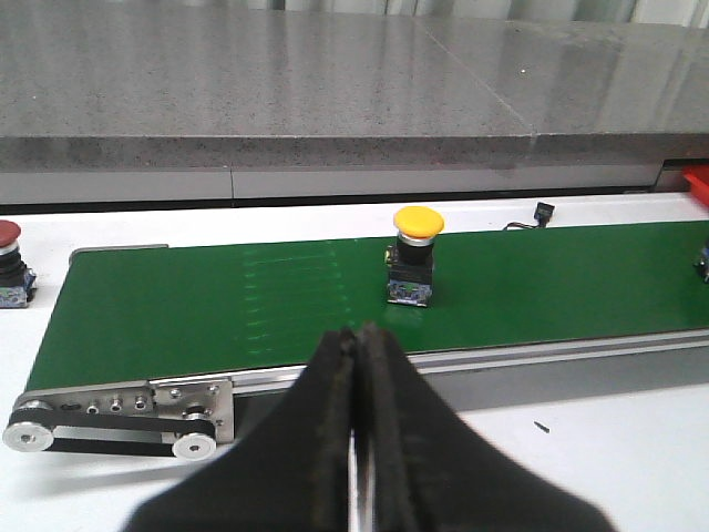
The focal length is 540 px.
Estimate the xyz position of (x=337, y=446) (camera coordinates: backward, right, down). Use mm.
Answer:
(-69, -2, 25)

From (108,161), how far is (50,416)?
0.347 metres

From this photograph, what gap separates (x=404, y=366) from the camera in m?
0.095

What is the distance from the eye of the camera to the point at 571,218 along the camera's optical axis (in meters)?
0.706

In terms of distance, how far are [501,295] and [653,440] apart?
0.164 meters

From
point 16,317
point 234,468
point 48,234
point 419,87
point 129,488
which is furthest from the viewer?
point 419,87

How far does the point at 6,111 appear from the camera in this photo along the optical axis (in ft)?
2.025

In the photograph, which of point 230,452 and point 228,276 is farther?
point 228,276

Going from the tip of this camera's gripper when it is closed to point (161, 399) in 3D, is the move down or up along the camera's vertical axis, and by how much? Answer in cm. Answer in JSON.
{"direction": "down", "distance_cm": 7.0}

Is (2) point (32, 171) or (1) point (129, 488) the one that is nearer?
(1) point (129, 488)

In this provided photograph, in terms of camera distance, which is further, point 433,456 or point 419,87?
point 419,87

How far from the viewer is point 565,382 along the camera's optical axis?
0.485 meters

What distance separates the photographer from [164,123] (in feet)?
2.066

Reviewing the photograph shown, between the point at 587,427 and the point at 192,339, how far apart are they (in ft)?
1.052

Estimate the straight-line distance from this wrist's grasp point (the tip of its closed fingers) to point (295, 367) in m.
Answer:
0.272

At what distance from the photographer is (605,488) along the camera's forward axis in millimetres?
404

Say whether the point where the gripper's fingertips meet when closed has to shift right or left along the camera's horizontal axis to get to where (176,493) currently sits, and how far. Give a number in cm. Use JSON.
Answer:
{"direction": "left", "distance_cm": 1.8}

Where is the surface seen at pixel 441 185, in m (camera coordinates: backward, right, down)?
(-0.720, 0.113, -0.076)

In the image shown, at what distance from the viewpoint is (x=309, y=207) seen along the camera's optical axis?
0.686 meters

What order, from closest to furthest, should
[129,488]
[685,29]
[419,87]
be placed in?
[129,488] < [419,87] < [685,29]

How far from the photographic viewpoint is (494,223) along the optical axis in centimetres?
68.3

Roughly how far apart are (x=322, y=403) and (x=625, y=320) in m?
0.432

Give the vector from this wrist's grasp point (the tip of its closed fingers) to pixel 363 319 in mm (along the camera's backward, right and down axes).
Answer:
(-308, 7, 26)

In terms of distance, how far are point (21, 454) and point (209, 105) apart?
0.440 m

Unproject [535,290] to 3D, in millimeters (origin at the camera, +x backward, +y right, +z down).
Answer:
(-471, 155, 41)

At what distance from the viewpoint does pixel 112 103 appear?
66.0 centimetres

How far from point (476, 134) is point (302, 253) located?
0.308 metres
